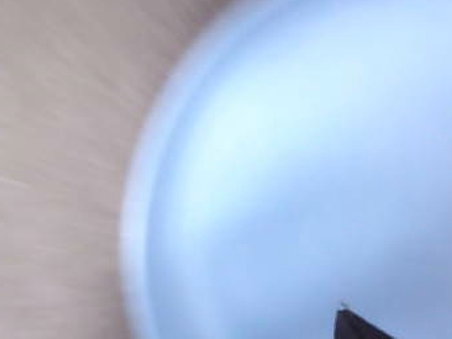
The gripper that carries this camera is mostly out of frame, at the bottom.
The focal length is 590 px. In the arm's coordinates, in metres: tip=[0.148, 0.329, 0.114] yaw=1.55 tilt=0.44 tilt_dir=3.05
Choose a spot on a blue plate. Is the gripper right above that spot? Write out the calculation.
Blue plate: pixel (355, 145)
Going straight down, the gripper lands at: (156, 294)
Offset right in the image ≈ 0.071 m
Offset up in the image ≈ 0.051 m
Image right, in the arm's axes = (cos(yaw), sin(yaw)) = (cos(1.55), sin(1.55)) = (0.021, 1.000)
Image up, in the arm's axes = (-sin(yaw), cos(yaw)) = (-1.000, 0.021)
Move = offset right × image right + offset up × image up = 0.071 × (0.021, 1.000) + 0.051 × (-1.000, 0.021) = (-0.050, 0.072) m
Target = tip + move = (0.148, 0.329) + (-0.050, 0.072) = (0.098, 0.401) m
Distance to move = √((-0.050)² + 0.072²) = 0.088 m
Lined up (within 0.02 m)? 0.088 ≥ 0.02, so no
